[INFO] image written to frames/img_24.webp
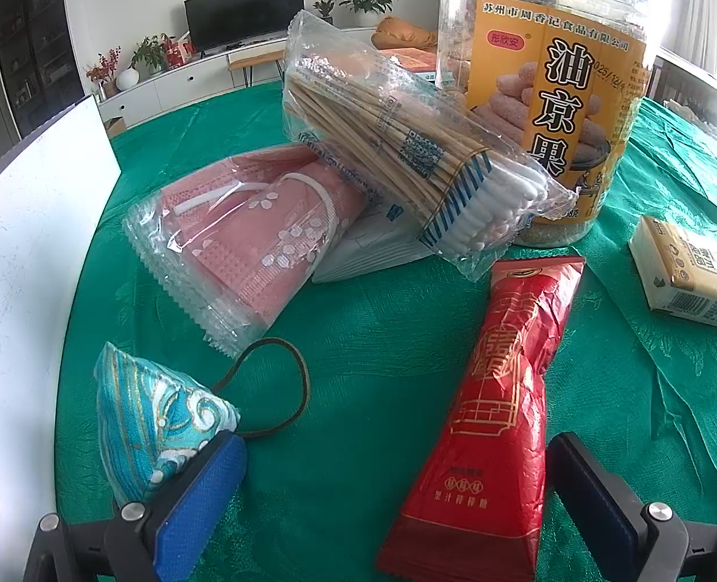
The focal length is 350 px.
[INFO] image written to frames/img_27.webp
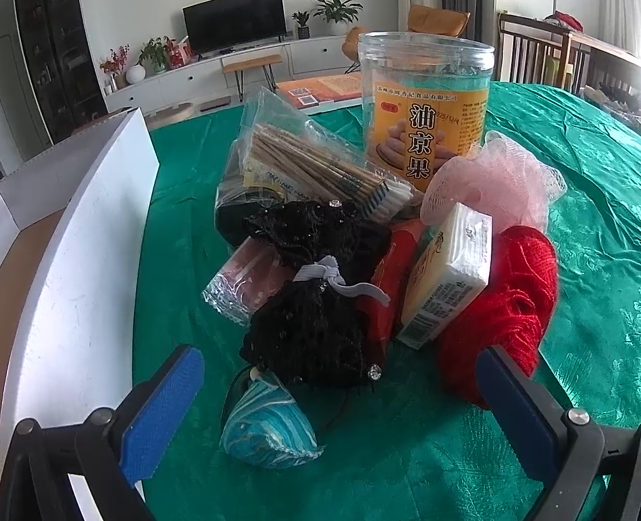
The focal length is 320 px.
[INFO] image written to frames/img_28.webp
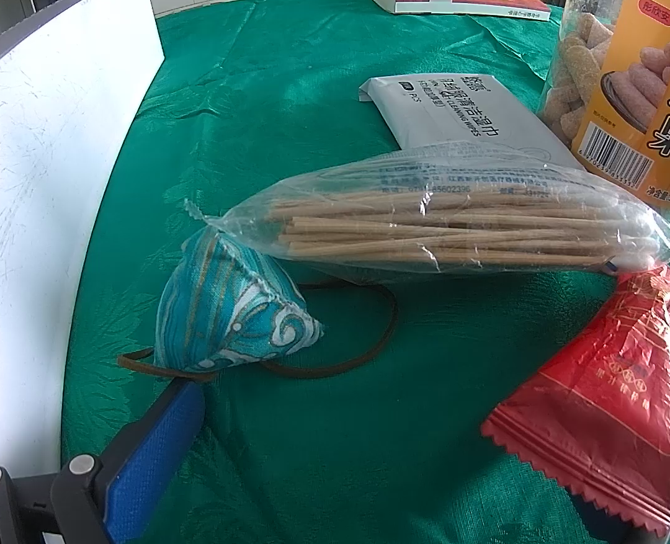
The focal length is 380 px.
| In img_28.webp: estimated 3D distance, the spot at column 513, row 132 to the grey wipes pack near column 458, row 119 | 3 cm |
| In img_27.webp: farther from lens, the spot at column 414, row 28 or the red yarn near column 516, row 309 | The spot at column 414, row 28 |
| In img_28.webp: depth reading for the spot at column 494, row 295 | 13 cm |
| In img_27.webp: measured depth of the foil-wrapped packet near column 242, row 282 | 20 cm |
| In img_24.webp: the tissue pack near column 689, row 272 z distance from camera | 12 cm |
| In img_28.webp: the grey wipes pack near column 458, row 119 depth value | 17 cm |
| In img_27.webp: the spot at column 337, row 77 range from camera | 63 cm |
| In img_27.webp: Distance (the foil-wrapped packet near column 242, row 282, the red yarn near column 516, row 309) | 16 cm |
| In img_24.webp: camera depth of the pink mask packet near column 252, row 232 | 13 cm |
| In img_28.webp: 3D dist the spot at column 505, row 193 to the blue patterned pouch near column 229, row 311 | 8 cm |
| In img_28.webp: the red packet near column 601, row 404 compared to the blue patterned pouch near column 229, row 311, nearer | The red packet |
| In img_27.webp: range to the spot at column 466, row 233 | 16 cm |
